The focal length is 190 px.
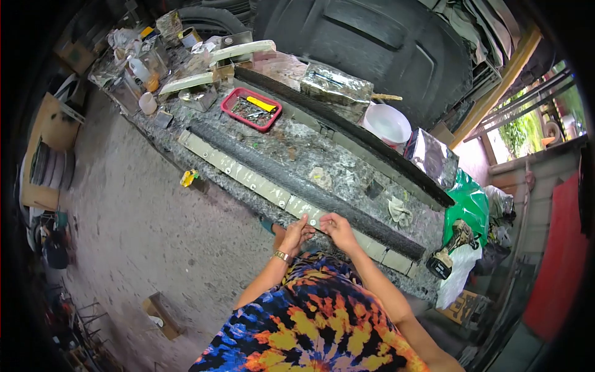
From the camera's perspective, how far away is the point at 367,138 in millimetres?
609

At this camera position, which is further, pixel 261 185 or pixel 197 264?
pixel 197 264

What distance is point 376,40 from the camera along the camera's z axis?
956mm

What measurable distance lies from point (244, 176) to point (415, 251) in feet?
2.144

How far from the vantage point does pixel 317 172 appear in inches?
24.70

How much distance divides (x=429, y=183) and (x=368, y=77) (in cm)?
107.4

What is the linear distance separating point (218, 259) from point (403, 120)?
150.5 centimetres

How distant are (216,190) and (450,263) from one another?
160.7 centimetres

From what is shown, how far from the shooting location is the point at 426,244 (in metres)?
0.635

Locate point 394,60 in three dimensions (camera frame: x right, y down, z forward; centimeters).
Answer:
(66.0, -94.4, 102.7)

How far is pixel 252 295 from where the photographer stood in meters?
0.391

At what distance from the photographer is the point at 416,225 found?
0.654 metres

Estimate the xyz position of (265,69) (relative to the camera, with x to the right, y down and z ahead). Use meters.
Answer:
(-0.178, -0.558, 0.740)

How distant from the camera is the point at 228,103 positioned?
0.688 metres

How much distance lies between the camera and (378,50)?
1.031 m

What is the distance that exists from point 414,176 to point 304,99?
47.5 centimetres

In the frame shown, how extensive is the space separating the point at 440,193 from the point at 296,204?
536 mm

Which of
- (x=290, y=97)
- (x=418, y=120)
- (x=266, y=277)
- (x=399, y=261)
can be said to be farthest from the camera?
(x=418, y=120)

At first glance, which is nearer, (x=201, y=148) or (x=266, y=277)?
(x=266, y=277)

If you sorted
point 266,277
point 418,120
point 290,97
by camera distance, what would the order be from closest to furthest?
point 266,277 → point 290,97 → point 418,120

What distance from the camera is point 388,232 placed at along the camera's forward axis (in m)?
0.591

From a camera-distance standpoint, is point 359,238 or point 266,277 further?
point 359,238

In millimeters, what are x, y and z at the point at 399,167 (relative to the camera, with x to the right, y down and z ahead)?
(342, -81, 613)
